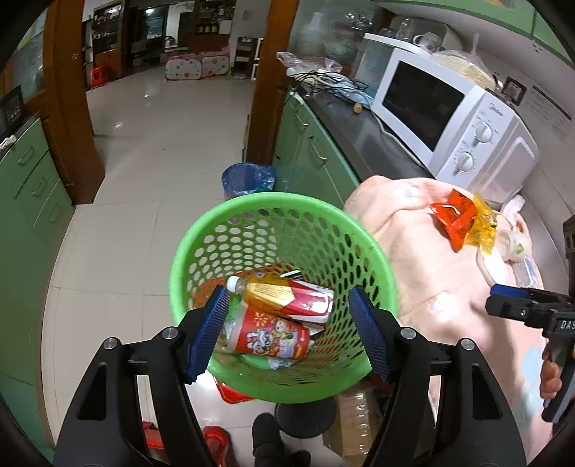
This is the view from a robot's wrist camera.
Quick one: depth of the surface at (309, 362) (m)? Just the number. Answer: 0.318
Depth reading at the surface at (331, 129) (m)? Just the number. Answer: 0.489
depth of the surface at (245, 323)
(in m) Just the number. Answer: 0.284
